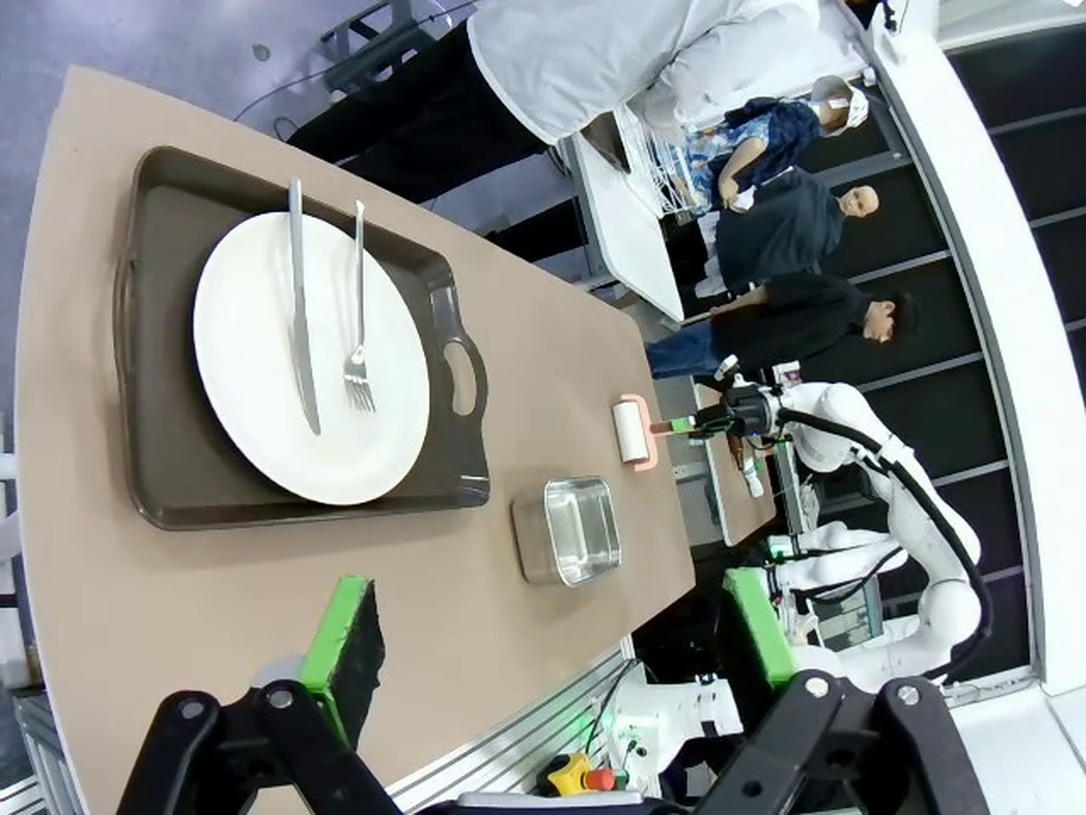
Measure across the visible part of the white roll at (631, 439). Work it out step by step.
True span ≈ 10.6 cm
Edge pixels: (624, 401), (636, 461)
Span in pixels = sqrt((636 - 624)^2 + (461 - 401)^2) = 61 px
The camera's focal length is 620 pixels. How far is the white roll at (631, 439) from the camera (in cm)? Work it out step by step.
Distance = focal length * true span / span in pixels = 620 * 10.6 / 61 = 107.7 cm
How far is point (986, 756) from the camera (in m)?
2.769
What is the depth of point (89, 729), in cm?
25.8
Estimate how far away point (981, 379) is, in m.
3.479
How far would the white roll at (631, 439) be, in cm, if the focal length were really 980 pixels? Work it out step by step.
Distance = focal length * true span / span in pixels = 980 * 10.6 / 61 = 170.3 cm
